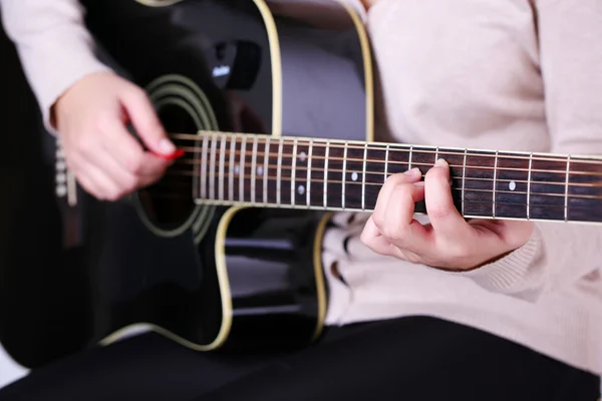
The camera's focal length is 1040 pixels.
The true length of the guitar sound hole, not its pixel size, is 10.0 cm.
